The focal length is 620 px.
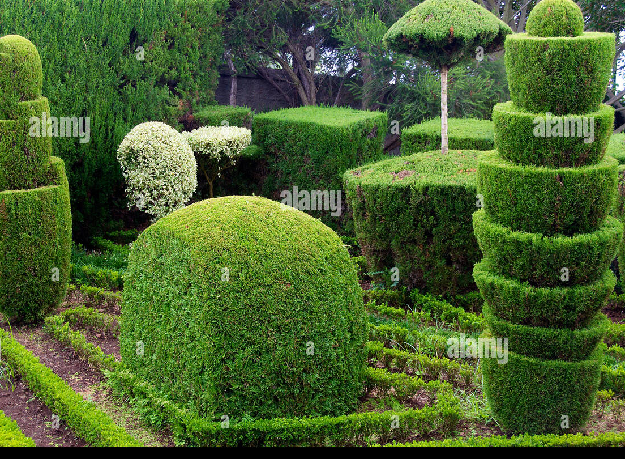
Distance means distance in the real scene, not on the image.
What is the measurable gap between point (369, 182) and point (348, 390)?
150 inches

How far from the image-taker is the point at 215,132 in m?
11.9

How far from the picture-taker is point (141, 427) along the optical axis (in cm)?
570

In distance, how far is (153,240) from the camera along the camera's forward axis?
19.8ft

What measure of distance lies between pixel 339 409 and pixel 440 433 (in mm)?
929

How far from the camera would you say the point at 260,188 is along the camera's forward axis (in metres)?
13.1

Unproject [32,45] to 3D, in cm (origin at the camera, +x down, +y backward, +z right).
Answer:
(-232, -775, -353)

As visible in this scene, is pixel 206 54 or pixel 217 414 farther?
pixel 206 54

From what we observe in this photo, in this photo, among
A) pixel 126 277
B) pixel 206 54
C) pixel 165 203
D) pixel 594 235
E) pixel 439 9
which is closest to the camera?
pixel 594 235

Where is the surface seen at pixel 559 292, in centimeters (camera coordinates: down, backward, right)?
(52, -510, 204)

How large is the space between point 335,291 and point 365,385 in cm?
121

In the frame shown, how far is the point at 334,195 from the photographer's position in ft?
39.1

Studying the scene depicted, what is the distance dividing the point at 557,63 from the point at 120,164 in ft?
25.9

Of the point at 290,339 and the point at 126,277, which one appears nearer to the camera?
the point at 290,339

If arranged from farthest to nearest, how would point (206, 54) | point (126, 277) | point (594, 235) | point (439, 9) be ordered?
point (206, 54) > point (439, 9) > point (126, 277) > point (594, 235)

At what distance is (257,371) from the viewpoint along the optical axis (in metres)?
5.16

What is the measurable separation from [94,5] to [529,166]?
28.9 feet

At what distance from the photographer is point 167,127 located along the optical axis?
10.9 m

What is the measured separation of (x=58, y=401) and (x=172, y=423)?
1.38 m

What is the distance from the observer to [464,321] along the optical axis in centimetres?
771

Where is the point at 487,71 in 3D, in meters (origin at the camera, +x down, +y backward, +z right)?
(-4.02, -15.65, 4.44)

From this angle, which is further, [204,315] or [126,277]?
[126,277]

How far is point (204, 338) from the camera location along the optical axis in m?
5.15
